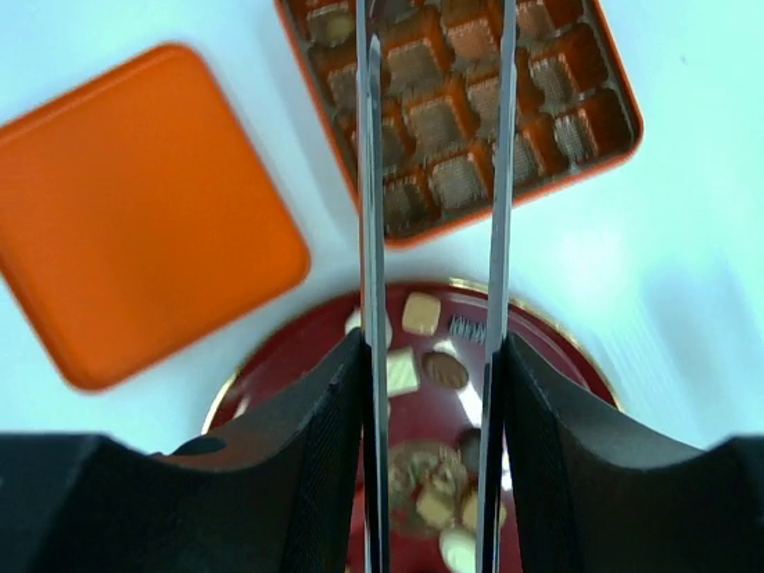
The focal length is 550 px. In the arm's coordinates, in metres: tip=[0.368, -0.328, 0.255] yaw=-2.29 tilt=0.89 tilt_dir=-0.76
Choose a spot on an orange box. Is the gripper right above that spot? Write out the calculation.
Orange box: at (149, 232)
Spot straight below the gripper: (417, 308)
Gap right in the image ≈ -0.184 m
Gap up in the image ≈ 0.052 m
Image right, in the arm's axes = (cos(yaw), sin(yaw)) = (cos(-2.29), sin(-2.29)) = (-0.659, -0.752)
Image up, in the arm's axes = (-sin(yaw), cos(yaw)) = (0.752, -0.659)
Move = gap right × image right + gap up × image up = -0.184 × (-0.659, -0.752) + 0.052 × (0.752, -0.659) = (0.160, 0.104) m
Goal = tip + move = (0.368, -0.328) + (0.160, 0.104) = (0.528, -0.224) m
Length of the move = √(0.160² + 0.104²) = 0.191 m
Lined up (within 0.02 m)? 0.191 ≥ 0.02, so no
